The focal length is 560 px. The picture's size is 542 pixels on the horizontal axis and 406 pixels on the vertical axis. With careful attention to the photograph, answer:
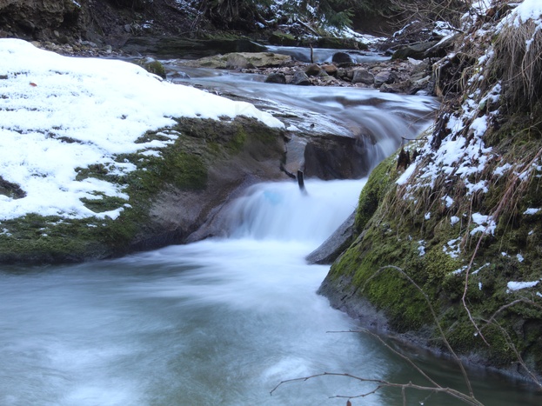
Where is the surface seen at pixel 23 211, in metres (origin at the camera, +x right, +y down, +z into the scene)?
(-2.53, 0.09, 5.80)

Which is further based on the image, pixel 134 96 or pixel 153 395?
pixel 134 96

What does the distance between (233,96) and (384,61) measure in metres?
9.80

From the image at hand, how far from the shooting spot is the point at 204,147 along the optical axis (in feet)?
23.8

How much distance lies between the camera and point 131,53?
1897cm

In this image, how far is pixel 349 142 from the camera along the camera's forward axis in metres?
8.87

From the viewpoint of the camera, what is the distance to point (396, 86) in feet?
44.3

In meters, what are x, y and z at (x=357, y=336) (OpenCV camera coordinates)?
(0.59, 0.91, 3.85)

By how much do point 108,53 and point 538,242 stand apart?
16.7 metres

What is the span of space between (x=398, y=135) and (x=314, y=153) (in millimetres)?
2042

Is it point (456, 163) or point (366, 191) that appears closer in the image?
point (456, 163)

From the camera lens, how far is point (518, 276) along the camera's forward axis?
3.17 meters

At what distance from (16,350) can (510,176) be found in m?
3.34

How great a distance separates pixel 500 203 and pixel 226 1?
76.8 feet

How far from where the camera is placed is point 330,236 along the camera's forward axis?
622cm

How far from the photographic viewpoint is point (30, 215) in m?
5.79

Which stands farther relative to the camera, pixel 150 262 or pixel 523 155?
pixel 150 262

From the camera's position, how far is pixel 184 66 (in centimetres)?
1696

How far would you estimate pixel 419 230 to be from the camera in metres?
3.89

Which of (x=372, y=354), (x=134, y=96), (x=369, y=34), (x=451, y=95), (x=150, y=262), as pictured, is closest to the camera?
(x=372, y=354)

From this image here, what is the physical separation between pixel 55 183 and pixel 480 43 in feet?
14.6

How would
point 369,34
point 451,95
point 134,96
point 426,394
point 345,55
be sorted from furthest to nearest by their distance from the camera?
point 369,34
point 345,55
point 134,96
point 451,95
point 426,394

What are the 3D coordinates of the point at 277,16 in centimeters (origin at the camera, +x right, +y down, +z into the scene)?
(29, -868, 2631)
